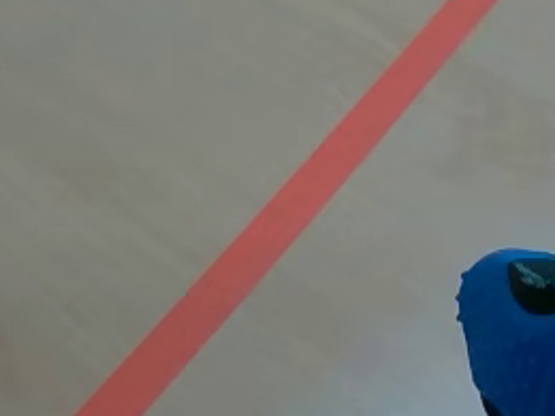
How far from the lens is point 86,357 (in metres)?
0.320

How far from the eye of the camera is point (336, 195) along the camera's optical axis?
370mm

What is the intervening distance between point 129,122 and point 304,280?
113mm

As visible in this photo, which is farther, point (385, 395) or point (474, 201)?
point (474, 201)

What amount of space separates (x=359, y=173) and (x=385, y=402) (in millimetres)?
107

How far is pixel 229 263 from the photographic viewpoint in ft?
1.139

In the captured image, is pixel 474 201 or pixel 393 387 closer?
pixel 393 387

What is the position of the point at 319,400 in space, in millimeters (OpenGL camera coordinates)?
(15, -73, -317)

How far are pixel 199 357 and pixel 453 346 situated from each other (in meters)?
0.100

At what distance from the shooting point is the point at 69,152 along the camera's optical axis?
0.374 meters

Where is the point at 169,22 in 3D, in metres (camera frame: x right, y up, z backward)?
(-0.055, 0.093, -0.423)

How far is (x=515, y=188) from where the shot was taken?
378mm

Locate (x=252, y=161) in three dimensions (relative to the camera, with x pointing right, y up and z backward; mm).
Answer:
(-12, 21, -378)

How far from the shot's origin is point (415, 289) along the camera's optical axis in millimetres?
346

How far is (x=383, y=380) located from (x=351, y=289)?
0.134 feet

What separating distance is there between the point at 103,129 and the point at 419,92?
0.490 feet

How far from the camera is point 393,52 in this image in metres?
0.420

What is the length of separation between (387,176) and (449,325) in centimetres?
7.5

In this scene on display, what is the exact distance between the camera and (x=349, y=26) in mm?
428

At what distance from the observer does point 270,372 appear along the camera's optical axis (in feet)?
1.055
